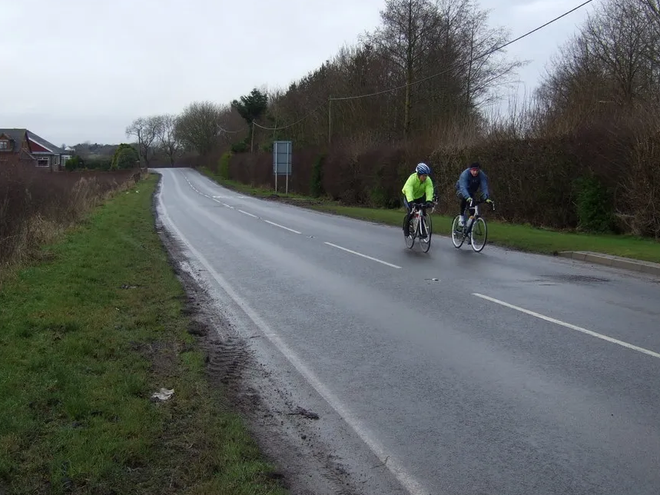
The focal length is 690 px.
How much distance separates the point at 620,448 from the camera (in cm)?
477

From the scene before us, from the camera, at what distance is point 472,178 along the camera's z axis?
1595 centimetres

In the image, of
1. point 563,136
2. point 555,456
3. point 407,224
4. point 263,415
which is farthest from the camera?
point 563,136

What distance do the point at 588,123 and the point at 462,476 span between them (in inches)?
715

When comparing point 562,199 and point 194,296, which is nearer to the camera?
point 194,296

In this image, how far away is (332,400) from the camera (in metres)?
5.81

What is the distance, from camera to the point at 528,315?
29.4ft

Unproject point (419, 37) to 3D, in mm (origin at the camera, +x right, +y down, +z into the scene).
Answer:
(5248, -12398, 40562)

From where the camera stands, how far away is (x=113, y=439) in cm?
468

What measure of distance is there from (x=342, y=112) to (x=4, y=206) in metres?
39.6

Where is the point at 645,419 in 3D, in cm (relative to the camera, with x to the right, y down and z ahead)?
(231, 125, 527)

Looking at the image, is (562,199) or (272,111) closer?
(562,199)

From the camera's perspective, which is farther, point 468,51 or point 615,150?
point 468,51

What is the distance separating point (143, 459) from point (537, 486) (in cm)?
242

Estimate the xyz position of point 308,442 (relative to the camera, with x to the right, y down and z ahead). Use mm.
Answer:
(-154, 1365, 4950)

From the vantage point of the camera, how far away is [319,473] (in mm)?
4431

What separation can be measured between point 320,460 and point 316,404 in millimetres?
1103

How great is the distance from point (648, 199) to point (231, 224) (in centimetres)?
1320

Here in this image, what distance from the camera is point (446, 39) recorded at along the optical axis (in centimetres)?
4070

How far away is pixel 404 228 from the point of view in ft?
53.9

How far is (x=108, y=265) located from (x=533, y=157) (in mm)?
14776

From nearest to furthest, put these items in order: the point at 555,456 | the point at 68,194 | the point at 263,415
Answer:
the point at 555,456 → the point at 263,415 → the point at 68,194

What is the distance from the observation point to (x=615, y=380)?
20.5 feet
